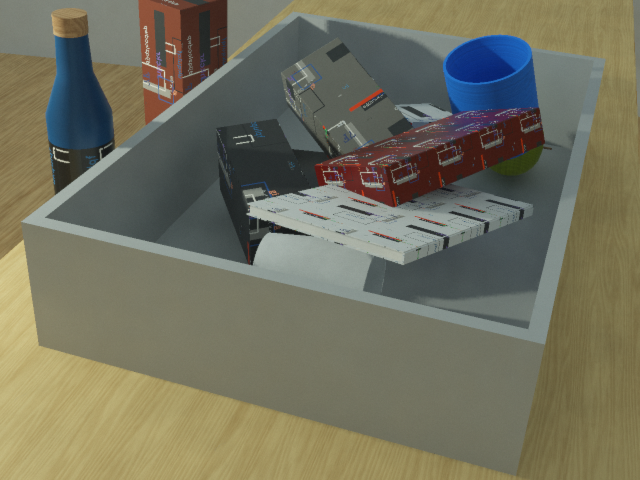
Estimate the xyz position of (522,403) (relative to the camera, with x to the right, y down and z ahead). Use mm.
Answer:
(139, 113, 621)

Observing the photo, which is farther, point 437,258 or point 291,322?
point 437,258

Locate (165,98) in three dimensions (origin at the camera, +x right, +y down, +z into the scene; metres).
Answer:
(-0.180, -0.165, 1.050)

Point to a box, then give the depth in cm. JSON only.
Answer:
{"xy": [434, 154], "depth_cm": 76.9}

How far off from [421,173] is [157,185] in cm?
27.1

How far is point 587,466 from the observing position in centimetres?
66.6

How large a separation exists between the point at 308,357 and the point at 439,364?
3.88 inches

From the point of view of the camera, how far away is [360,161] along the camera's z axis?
30.81 inches

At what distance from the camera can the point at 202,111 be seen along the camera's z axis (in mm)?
944

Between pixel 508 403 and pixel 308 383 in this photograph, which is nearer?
pixel 508 403

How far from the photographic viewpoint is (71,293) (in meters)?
0.71

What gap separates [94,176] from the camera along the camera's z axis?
2.505 feet

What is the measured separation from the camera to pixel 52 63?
3.77 meters

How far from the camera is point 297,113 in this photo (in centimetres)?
98.5

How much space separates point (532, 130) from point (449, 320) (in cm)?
29.8

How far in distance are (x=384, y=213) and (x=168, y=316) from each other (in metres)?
0.19

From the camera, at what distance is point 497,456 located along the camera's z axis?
0.65 m

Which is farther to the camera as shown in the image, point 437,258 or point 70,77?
point 437,258
